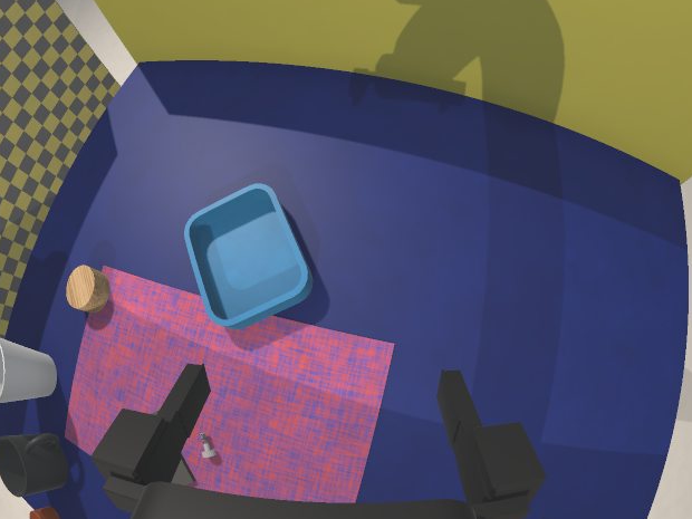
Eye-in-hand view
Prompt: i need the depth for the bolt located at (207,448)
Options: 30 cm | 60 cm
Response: 30 cm

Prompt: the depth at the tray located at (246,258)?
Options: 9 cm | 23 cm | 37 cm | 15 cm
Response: 37 cm

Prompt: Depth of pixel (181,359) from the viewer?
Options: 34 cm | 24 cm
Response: 34 cm

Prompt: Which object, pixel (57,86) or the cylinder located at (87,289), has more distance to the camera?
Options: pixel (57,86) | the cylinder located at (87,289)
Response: pixel (57,86)

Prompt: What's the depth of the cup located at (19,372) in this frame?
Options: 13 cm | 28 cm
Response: 28 cm

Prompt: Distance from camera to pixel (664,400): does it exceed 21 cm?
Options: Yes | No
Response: Yes

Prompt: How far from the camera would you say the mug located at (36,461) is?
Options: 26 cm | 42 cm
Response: 26 cm

